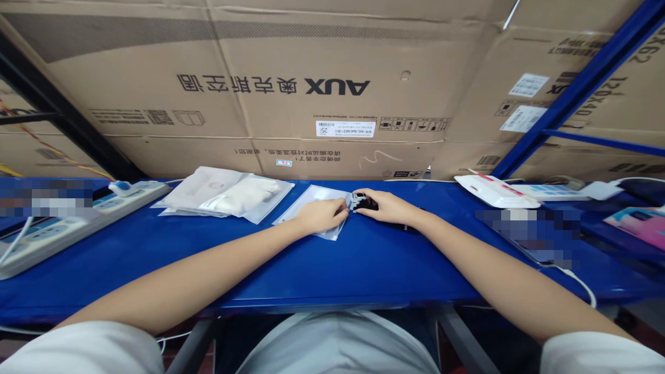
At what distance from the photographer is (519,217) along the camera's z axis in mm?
519

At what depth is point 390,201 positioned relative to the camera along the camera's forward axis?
0.344 m

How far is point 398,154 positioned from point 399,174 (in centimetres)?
9.8

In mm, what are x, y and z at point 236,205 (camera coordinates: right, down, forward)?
(-207, 51, 384)

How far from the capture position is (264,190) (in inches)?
17.76

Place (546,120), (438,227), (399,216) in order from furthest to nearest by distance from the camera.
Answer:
(546,120) > (399,216) > (438,227)

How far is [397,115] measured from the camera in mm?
394

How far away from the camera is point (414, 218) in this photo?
0.318 m

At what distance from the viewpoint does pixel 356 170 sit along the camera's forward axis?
53.5 cm

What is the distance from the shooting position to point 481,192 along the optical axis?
45.6cm

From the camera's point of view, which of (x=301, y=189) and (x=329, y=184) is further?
(x=329, y=184)

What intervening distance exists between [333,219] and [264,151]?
317 millimetres

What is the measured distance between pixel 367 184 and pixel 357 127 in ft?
0.869

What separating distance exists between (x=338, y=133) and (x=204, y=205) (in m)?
0.371

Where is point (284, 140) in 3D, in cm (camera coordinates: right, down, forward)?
(-12.5, -16.3, 45.6)

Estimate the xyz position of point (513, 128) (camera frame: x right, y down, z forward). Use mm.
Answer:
(489, -209, 445)

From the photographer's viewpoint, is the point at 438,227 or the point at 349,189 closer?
the point at 438,227

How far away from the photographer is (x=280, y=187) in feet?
1.590

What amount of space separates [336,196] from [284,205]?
5.44 inches

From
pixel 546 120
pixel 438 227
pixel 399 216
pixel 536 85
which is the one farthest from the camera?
pixel 546 120

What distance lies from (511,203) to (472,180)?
115 millimetres

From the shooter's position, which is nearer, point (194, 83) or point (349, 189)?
point (194, 83)

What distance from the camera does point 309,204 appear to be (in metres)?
0.372
